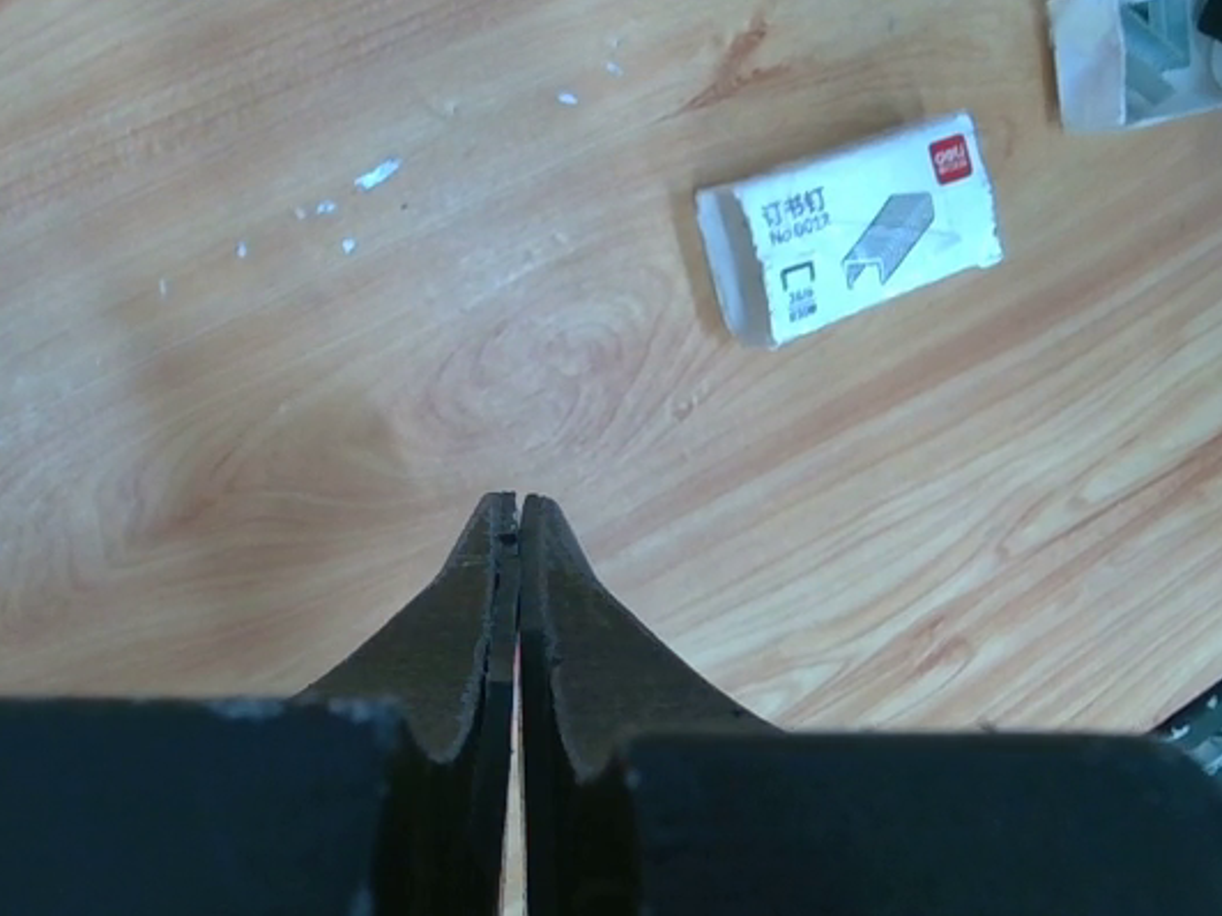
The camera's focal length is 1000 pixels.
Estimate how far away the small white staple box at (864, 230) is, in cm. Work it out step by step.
Actual size ≈ 5.7 cm
Edges: (713, 276), (993, 191)
Size in the image = √((993 − 713)² + (276 − 191)²) = 293 px
Distance from the camera = focal length × actual size / size in the image = 1000 × 5.7 / 293 = 19.5 cm
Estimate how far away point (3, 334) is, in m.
0.160
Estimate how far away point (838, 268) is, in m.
0.187
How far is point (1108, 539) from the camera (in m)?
0.247
